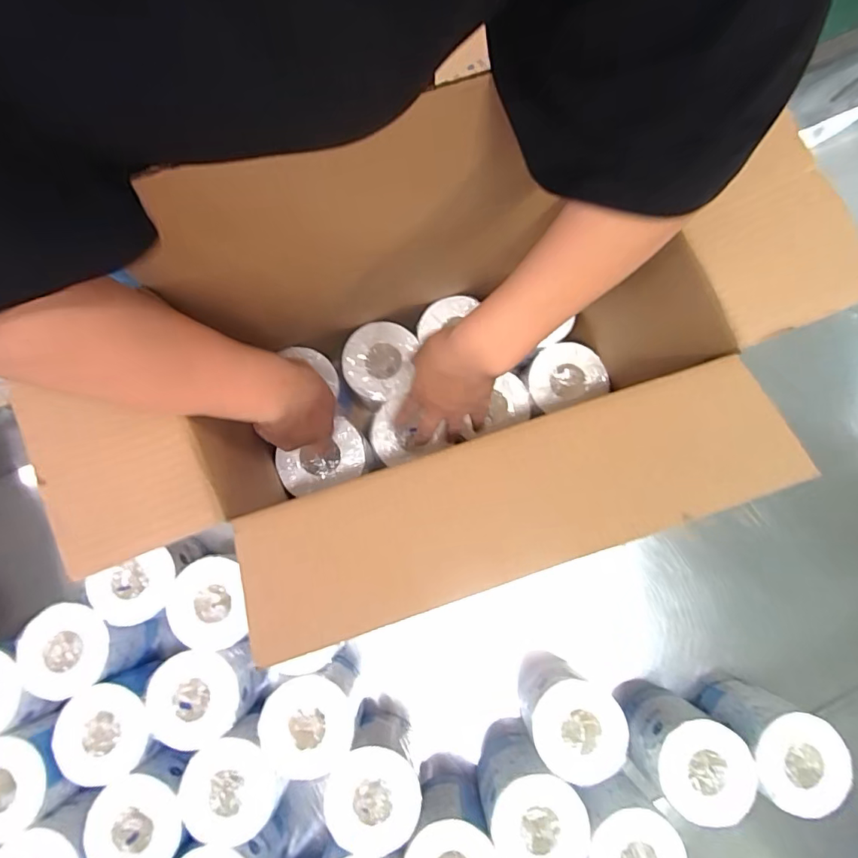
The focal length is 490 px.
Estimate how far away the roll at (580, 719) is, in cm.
57.6
